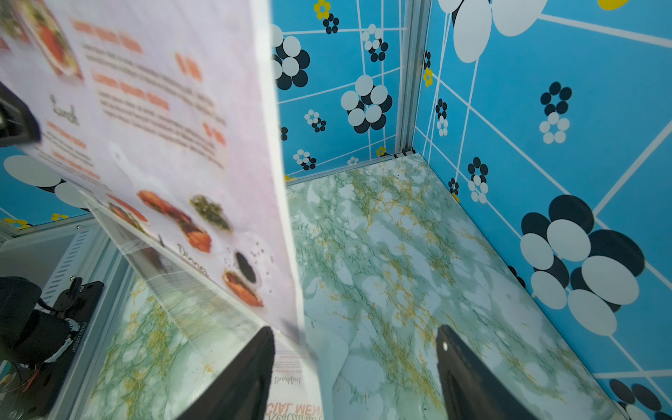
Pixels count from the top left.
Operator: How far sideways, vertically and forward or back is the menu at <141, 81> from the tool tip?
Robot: Head 57 mm left, 88 mm up and 7 mm forward.
